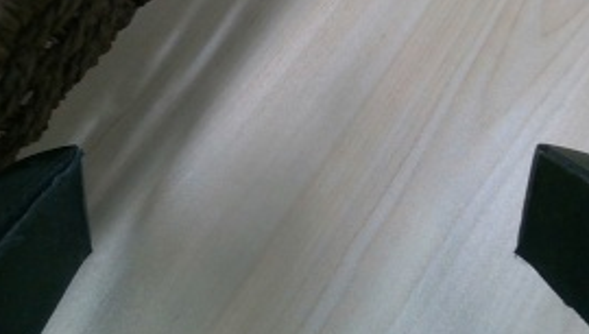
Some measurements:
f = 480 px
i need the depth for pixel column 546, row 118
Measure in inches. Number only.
6.4
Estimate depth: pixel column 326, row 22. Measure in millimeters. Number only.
148
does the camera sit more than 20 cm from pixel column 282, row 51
no
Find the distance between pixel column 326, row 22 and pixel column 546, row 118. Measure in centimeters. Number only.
8.0
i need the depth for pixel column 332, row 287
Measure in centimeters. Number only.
14.6
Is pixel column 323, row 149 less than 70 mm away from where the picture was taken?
no
